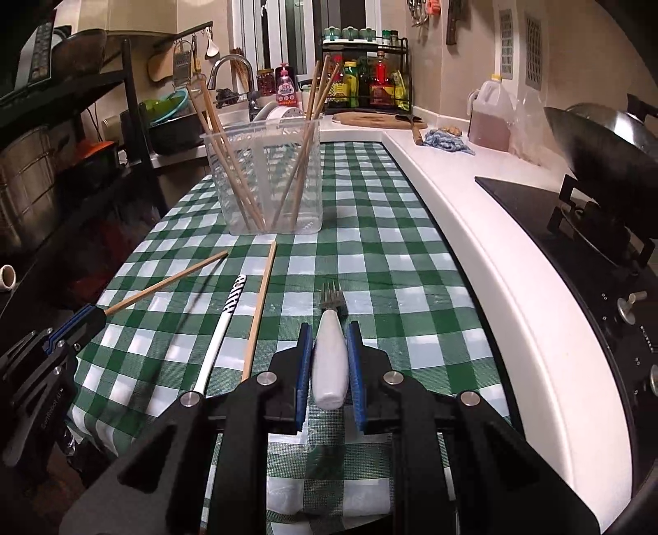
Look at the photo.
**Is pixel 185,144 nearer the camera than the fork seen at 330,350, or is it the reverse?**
the fork seen at 330,350

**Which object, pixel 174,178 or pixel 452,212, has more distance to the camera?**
pixel 174,178

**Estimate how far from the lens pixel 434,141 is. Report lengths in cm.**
51.1 cm

